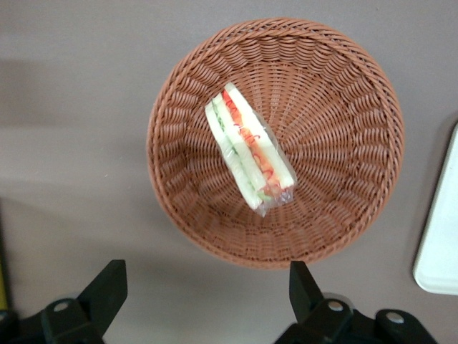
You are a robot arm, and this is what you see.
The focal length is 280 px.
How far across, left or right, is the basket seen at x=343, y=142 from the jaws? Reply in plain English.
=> 15.7 cm right or so.
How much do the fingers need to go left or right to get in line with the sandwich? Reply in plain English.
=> That's 3.1 cm right.
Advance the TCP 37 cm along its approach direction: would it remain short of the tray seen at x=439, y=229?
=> No
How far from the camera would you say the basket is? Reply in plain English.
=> Close to 35.2 cm.
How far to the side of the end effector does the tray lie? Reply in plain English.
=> My estimate is 30.7 cm right.
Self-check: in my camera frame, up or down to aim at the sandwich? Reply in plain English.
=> Shift up.
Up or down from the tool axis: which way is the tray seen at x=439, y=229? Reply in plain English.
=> You'd move down.
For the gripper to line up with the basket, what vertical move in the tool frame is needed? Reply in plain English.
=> Move 6.2 cm up.
